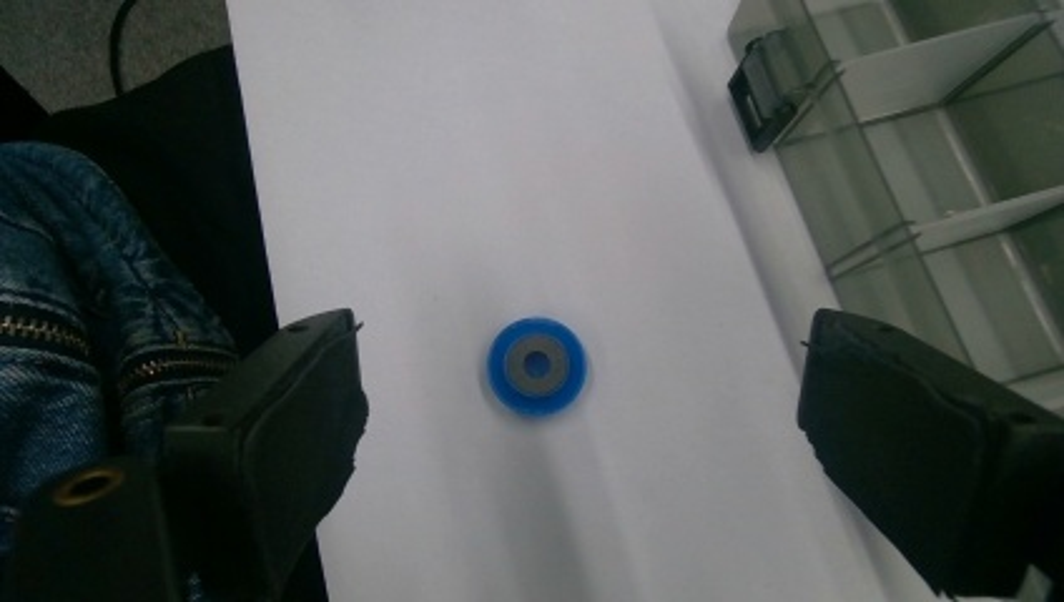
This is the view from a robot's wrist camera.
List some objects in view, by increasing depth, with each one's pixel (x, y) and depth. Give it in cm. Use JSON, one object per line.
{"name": "blue round wheel", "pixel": [535, 367], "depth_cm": 16.3}
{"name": "black plastic clip", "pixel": [764, 111], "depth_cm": 16.6}
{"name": "blue denim jacket", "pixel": [104, 339], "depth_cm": 20.0}

